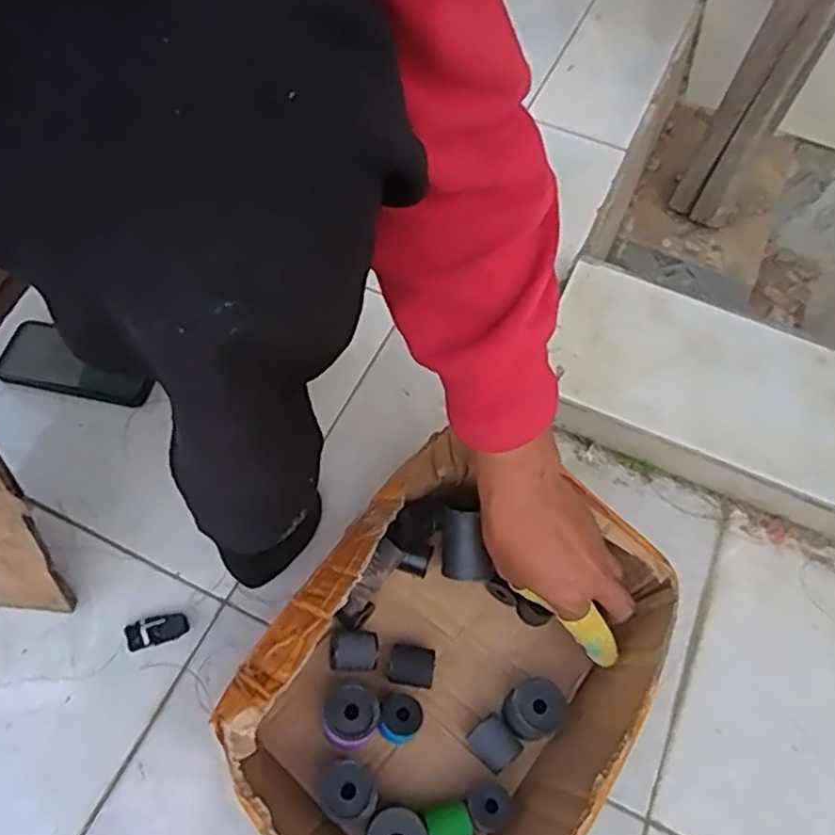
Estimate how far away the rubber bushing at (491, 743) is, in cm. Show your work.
Opposite edges: (477, 723), (510, 765)
Physical size ≈ 4.4 cm
Apparent size = √((510 - 477)² + (765 - 723)²) = 53 px
Focal length ≈ 690 px
Depth = focal length × physical size / apparent size = 690 × 4.4 / 53 = 57.3 cm
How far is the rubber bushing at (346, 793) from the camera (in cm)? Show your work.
Opposite edges: (346, 759), (346, 821)
Physical size ≈ 4.8 cm
Apparent size = 821 - 759 = 62 px
Depth = focal length × physical size / apparent size = 690 × 4.8 / 62 = 53.4 cm
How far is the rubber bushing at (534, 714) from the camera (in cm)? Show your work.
Opposite edges: (501, 710), (567, 710)
Physical size ≈ 5.5 cm
Apparent size = 567 - 501 = 66 px
Depth = focal length × physical size / apparent size = 690 × 5.5 / 66 = 57.5 cm
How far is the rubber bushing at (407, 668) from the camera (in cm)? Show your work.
Opposite edges: (386, 666), (435, 666)
Physical size ≈ 4.2 cm
Apparent size = 435 - 386 = 49 px
Depth = focal length × physical size / apparent size = 690 × 4.2 / 49 = 59.1 cm
